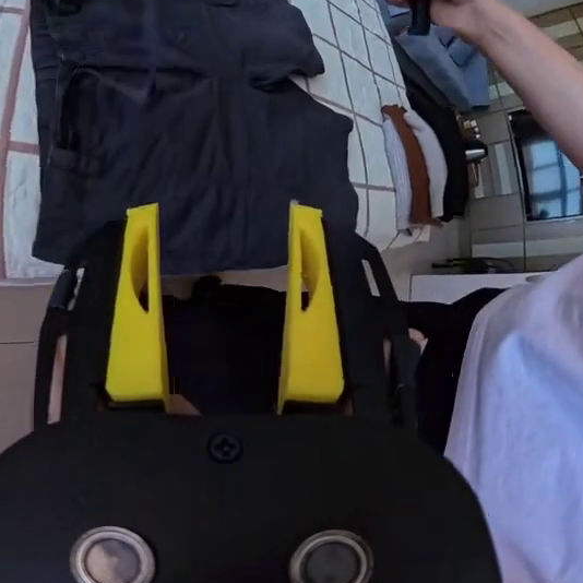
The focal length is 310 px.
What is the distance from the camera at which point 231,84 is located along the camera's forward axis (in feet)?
1.128

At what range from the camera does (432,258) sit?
2543 millimetres

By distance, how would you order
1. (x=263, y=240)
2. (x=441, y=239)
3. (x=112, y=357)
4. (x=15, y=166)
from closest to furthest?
(x=112, y=357), (x=15, y=166), (x=263, y=240), (x=441, y=239)

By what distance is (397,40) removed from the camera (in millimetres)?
1446

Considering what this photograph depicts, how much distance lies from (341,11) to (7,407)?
1380mm

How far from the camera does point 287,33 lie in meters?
0.413

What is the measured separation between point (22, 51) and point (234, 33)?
30.6 cm

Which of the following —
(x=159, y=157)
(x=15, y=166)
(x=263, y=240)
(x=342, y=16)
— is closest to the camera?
(x=15, y=166)

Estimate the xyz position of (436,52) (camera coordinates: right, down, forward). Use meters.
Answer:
(1.164, -1.570, 1.672)

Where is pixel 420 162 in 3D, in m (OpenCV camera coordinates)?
(0.321, -0.284, 0.668)

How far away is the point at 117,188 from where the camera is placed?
261 millimetres

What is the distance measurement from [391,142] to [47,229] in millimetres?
755

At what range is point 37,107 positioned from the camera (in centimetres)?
18.9

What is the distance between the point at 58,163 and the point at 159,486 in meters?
0.291

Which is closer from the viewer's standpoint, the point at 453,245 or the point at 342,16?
the point at 342,16

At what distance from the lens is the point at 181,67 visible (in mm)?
282

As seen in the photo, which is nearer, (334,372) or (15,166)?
(334,372)

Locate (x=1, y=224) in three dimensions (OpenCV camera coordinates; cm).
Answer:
(-26.9, -4.8, 19.6)

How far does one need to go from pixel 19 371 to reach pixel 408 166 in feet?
3.546

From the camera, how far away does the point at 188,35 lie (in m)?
0.287

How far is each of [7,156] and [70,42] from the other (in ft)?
0.480

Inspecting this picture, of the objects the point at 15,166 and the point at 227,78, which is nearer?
the point at 15,166

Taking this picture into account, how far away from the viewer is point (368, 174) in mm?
645
